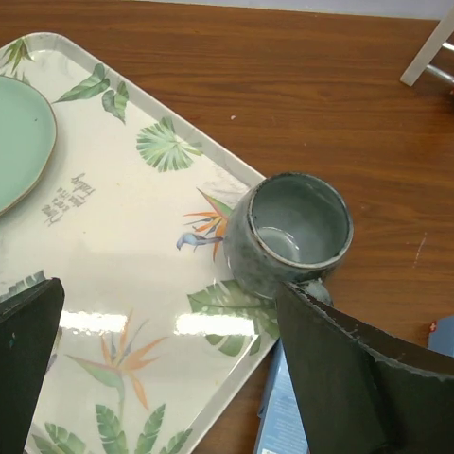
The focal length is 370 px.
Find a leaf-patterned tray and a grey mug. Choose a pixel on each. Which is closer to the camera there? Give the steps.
Leaf-patterned tray: at (162, 338), depth ~ 31.2 cm
Grey mug: at (288, 234), depth ~ 34.8 cm
Compare the depths: 31.2 < 34.8
Answer: leaf-patterned tray
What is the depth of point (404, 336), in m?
0.33
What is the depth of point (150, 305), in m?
0.32
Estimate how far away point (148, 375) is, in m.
0.30
